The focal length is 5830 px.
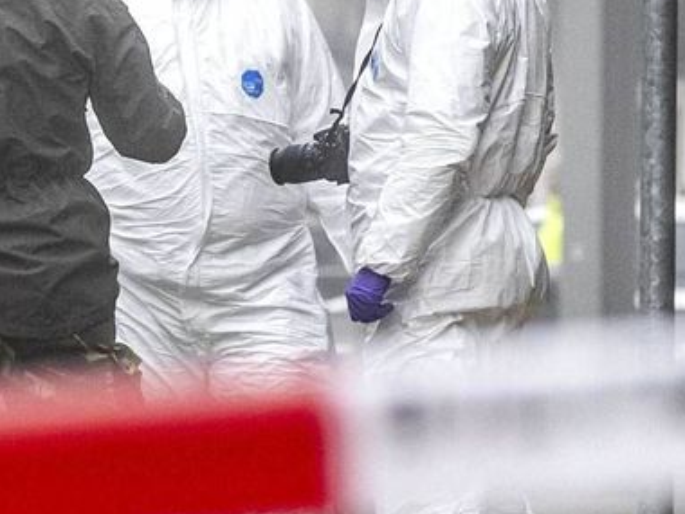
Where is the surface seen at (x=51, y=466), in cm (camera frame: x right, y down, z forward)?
(-21, 15, 419)

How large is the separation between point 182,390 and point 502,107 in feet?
4.70

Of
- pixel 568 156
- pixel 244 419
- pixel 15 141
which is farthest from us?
pixel 568 156

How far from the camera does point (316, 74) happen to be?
1359 centimetres

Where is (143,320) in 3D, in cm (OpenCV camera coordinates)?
(-46, 14, 1339)

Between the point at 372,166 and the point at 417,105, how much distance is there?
1.28ft

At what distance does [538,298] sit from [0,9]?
5.22 feet

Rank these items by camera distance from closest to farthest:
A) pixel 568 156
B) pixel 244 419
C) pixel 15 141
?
pixel 244 419 → pixel 15 141 → pixel 568 156

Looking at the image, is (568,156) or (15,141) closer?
(15,141)

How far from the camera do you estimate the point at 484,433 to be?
4219 millimetres

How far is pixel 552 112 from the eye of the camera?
42.7ft

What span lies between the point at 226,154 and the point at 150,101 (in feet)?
4.31

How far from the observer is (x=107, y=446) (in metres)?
4.12

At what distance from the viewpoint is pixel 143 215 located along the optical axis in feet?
43.6

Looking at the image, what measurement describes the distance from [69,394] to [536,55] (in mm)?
1599

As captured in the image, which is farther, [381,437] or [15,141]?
[15,141]

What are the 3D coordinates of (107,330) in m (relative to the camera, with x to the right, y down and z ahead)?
(-0.48, 0.15, 11.94)

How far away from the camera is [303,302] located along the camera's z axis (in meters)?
13.5

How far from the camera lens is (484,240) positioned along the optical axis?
12.3 meters

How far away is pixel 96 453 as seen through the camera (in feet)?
13.6

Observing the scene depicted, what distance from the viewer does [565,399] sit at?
4200 millimetres

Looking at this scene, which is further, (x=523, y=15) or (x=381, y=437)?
(x=523, y=15)

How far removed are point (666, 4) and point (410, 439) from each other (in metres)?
8.97
